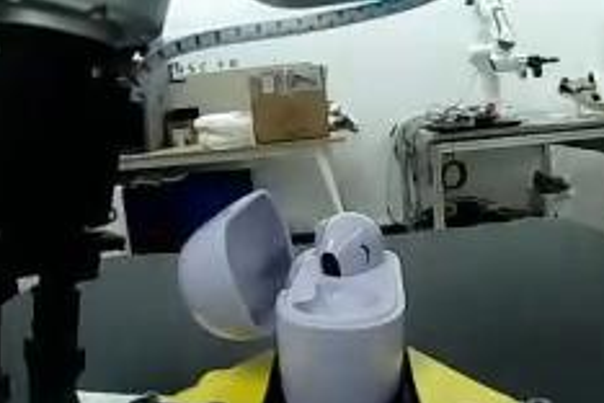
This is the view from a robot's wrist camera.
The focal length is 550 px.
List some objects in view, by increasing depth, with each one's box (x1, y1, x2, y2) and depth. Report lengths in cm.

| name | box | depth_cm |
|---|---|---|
| cardboard box | [250, 62, 330, 145] | 244.1 |
| white workbench | [119, 134, 343, 212] | 256.9 |

